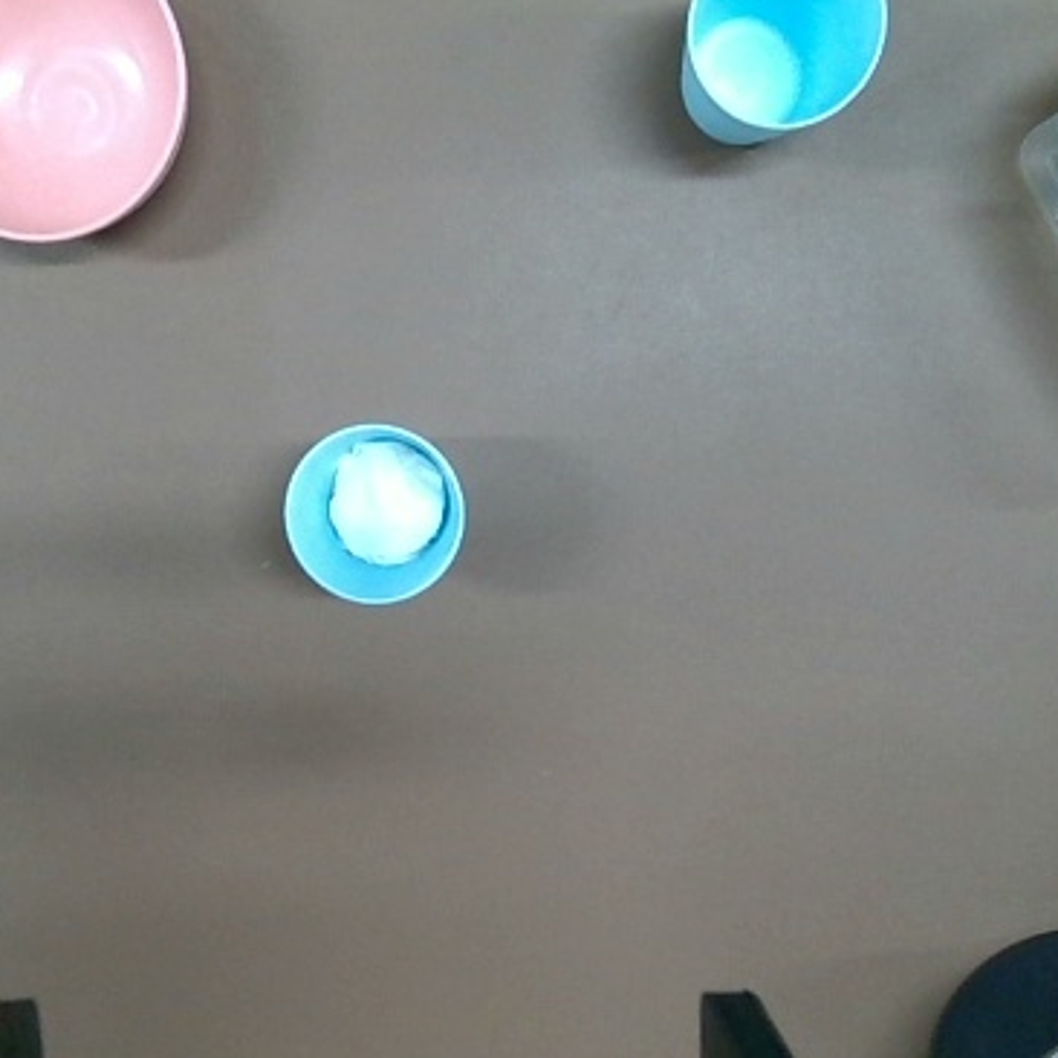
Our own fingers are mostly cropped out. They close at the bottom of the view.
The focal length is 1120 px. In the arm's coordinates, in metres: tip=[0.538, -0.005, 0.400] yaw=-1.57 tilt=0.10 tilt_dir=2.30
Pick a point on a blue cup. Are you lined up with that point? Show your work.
Blue cup: at (348, 576)
Spot straight below the gripper: (478, 577)
Gap right in the image ≈ -0.061 m
Gap up in the image ≈ 0.004 m
Image right, in the arm's axes = (cos(yaw), sin(yaw)) = (cos(-1.57), sin(-1.57)) = (0.001, -1.000)
Image up, in the arm's axes = (-sin(yaw), cos(yaw)) = (1.000, 0.001)
Move = gap right × image right + gap up × image up = -0.061 × (0.001, -1.000) + 0.004 × (1.000, 0.001) = (0.004, 0.061) m
Target = tip + move = (0.538, -0.005) + (0.004, 0.061) = (0.542, 0.056) m
Length of the move = √(0.004² + 0.061²) = 0.061 m
Lined up (within 0.02 m)? 0.061 ≥ 0.02, so no
